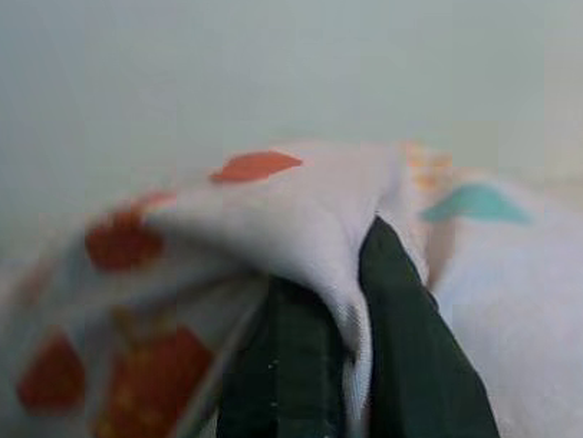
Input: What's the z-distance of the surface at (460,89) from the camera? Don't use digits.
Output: Thirty-seven inches
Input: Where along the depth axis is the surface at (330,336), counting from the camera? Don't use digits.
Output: Three inches
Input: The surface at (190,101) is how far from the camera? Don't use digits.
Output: Thirty-two inches
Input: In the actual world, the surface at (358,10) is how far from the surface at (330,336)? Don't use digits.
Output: Thirty-two inches
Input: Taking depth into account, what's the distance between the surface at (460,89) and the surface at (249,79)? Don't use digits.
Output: Fourteen inches
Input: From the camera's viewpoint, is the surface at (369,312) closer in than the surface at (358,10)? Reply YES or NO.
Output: YES
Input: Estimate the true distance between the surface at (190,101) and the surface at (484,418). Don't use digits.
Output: Thirty-one inches
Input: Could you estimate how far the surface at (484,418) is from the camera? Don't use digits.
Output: Three inches
